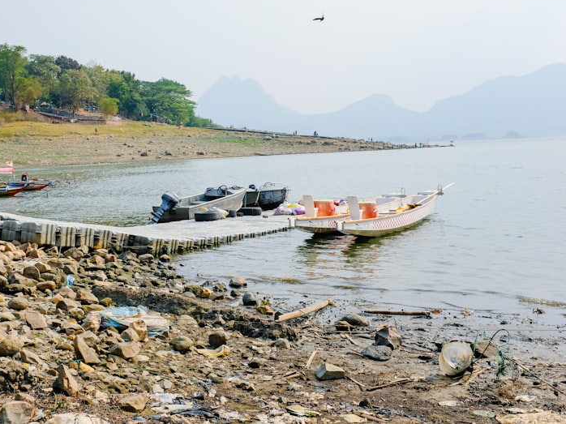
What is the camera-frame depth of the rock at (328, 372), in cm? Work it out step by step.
Edge pixels: (315, 372), (346, 372)
Physical span parallel to the image plane ≈ 37.8 cm
Span in pixels = 346 - 315 = 31 px
Focal length ≈ 600 px
Depth = focal length × physical span / span in pixels = 600 × 37.8 / 31 = 731.6 cm
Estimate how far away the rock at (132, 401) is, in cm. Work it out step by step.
Edge pixels: (116, 402), (147, 402)
Physical span parallel to the image plane ≈ 31.5 cm
Span in pixels = 147 - 116 = 31 px
Depth = focal length × physical span / span in pixels = 600 × 31.5 / 31 = 609.7 cm
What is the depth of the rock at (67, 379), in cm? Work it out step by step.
Edge pixels: (66, 365), (58, 392)
Physical span parallel to the image plane ≈ 29.4 cm
Span in pixels = √((66 - 58)² + (392 - 365)²) = 28 px
Depth = focal length × physical span / span in pixels = 600 × 29.4 / 28 = 630.0 cm
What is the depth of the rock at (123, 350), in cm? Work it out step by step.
Edge pixels: (110, 350), (140, 350)
Physical span parallel to the image plane ≈ 38.2 cm
Span in pixels = 140 - 110 = 30 px
Depth = focal length × physical span / span in pixels = 600 × 38.2 / 30 = 764.0 cm
